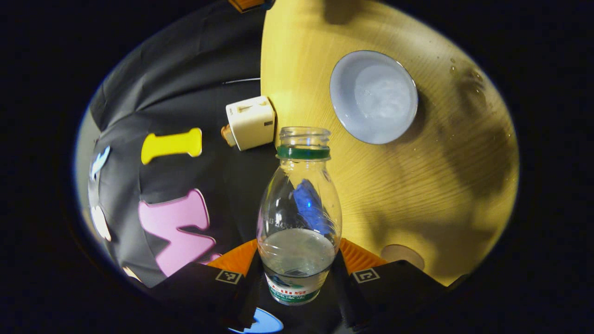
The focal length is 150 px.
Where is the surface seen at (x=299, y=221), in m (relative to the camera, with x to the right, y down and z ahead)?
(0.000, 0.035, 0.085)

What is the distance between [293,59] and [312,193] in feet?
1.104

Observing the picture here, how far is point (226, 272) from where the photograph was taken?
6.0 centimetres

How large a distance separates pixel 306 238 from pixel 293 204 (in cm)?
2.6

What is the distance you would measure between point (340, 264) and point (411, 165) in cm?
13.1

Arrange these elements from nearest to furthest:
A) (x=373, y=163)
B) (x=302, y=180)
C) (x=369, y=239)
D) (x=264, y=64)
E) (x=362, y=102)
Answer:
(x=302, y=180) < (x=362, y=102) < (x=373, y=163) < (x=369, y=239) < (x=264, y=64)

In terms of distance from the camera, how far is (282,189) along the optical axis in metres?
0.089

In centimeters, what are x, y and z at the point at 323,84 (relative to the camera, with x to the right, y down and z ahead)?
(4.0, -16.6, 21.4)

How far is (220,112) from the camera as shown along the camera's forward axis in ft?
2.108

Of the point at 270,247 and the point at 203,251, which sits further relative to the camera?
the point at 203,251

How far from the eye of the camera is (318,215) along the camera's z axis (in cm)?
8.7

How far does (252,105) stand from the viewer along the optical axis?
1.498 ft

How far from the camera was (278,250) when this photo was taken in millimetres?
86

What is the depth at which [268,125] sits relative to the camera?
0.496m

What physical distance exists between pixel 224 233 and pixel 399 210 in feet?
1.463

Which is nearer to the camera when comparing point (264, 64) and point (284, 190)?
point (284, 190)

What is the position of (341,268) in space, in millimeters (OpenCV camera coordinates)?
(27, 74, 76)

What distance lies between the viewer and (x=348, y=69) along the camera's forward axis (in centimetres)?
9.5

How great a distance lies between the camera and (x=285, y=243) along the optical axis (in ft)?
0.279

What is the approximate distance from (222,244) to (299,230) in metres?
0.408

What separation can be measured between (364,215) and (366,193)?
53mm

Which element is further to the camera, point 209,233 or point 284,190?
point 209,233

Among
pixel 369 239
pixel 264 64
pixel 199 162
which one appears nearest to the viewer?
pixel 369 239
